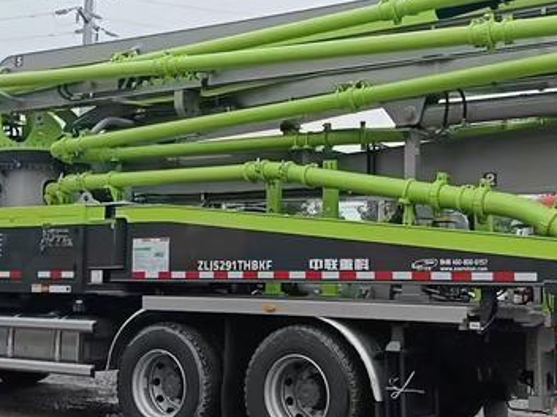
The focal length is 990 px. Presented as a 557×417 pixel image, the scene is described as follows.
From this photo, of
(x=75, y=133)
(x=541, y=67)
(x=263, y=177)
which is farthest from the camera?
(x=75, y=133)

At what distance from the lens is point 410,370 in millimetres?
7319

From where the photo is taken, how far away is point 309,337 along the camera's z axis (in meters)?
7.44

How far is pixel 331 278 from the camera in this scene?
24.8 feet

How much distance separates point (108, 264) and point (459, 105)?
338cm

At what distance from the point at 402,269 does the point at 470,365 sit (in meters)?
0.99

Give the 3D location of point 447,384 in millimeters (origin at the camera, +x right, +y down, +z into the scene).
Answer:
(1335, 1397, 7847)

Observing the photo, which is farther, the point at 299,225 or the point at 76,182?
the point at 76,182

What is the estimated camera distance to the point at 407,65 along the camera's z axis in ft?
25.9

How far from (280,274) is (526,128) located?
2302mm

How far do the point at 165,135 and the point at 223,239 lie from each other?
1.44 metres

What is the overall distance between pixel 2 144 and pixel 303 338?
446cm

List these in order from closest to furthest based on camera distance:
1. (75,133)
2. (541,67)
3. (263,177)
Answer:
(541,67), (263,177), (75,133)

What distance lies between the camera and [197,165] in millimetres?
9323

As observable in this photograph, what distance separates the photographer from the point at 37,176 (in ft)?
32.9

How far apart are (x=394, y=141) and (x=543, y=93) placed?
1.40m

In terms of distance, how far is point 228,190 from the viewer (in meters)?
9.21

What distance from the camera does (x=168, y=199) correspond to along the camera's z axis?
976cm

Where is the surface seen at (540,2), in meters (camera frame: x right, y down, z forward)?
(1.95, -1.54, 7.30)

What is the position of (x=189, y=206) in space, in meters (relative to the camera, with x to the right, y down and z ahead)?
(-0.84, -0.02, 9.25)

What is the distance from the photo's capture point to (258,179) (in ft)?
27.8

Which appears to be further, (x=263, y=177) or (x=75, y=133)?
(x=75, y=133)

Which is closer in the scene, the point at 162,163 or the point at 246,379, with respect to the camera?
the point at 246,379
